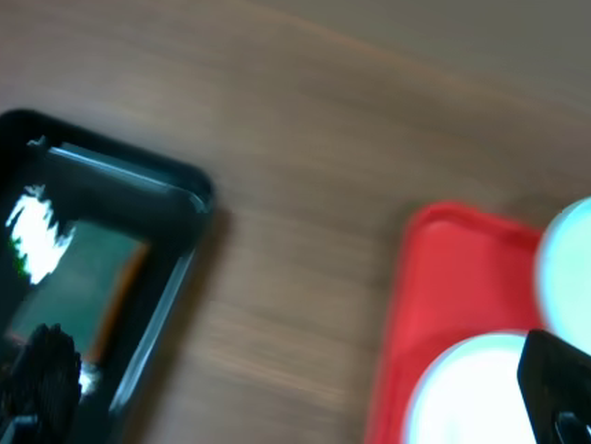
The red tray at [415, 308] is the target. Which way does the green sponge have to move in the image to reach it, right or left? right
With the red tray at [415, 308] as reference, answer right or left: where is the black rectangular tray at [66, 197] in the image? left
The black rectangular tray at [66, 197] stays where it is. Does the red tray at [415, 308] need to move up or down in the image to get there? up
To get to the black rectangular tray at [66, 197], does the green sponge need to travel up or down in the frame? up
